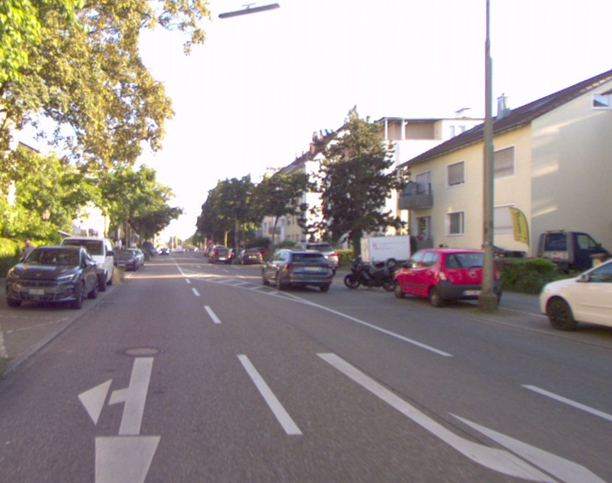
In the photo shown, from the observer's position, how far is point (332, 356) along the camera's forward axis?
781 centimetres

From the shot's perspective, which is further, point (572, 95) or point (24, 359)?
point (572, 95)

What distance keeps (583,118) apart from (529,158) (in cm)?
318

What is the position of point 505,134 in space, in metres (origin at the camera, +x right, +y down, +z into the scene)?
(9.99, -5.80, 32.51)

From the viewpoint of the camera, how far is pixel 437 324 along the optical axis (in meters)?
12.2

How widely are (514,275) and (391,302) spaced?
4.58 m

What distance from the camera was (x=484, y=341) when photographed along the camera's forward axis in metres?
10.4

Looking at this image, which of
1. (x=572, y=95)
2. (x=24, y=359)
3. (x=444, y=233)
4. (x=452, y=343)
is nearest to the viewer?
(x=24, y=359)

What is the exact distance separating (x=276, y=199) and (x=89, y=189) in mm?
17809

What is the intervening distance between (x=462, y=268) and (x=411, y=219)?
94.3 feet

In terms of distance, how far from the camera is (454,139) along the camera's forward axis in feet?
137

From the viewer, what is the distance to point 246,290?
60.7 ft

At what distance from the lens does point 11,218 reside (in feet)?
77.4

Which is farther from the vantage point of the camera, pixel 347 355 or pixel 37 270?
pixel 37 270

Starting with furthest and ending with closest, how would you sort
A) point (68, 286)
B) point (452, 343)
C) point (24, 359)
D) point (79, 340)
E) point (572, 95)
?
point (572, 95) > point (68, 286) > point (452, 343) > point (79, 340) > point (24, 359)

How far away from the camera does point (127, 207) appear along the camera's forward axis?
3651 cm

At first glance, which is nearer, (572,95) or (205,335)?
(205,335)

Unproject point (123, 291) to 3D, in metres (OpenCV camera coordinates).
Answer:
(-6.82, 1.87, 17.98)

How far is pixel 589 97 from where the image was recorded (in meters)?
31.2

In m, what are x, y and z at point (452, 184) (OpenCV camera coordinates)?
(8.65, -3.69, 37.98)

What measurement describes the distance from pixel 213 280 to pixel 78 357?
52.5 ft

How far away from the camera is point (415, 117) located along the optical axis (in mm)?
47871

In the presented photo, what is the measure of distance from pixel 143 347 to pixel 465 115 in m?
45.5
